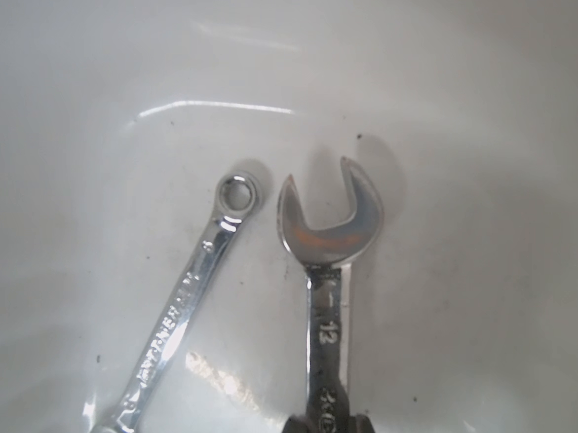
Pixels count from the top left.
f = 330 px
- Is it more than 200 millimetres from the camera to the point at (491,267)? Write 1 for yes and 0 for no.
- 0
- From where this photo was taken, how far away is the point at (482,132)?
- 81 millimetres
- Distance of the point at (497,205) from the lens?
- 83 millimetres
- how far away is the point at (166,331) from the camera in this shot
- 102 millimetres
- Is it the point at (60,20) or the point at (134,395) that's farther from the camera?
- the point at (134,395)
